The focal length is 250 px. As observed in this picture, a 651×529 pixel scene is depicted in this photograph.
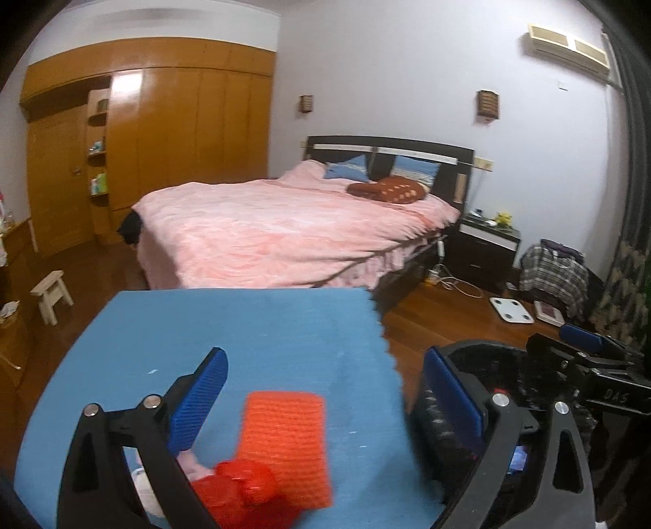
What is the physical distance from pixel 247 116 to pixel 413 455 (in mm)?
3734

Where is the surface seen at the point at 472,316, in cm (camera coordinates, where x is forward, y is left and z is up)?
(132.6, -90.3, -23.9)

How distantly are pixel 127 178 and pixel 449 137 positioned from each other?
3326 millimetres

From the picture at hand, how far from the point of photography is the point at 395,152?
6.817 ft

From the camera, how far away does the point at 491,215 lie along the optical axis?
67.71 inches

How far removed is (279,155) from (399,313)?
289.8 cm

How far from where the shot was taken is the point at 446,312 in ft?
4.462

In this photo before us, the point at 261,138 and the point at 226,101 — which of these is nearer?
the point at 226,101

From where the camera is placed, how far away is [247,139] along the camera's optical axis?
2.984 m

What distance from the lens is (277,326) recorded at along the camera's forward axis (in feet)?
1.376

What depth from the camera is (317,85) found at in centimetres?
240.6

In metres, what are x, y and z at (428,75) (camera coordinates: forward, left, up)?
(1.591, -0.950, 1.868)

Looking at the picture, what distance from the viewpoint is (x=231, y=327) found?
0.404 meters

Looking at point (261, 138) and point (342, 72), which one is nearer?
point (342, 72)

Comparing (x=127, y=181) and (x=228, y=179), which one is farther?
(x=228, y=179)

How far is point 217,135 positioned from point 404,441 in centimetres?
347.1

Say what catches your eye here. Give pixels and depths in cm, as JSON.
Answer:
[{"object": "bed", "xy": [285, 228], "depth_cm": 84.8}, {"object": "wooden wardrobe", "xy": [162, 134], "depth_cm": 208.2}]

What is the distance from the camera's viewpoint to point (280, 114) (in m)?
2.936
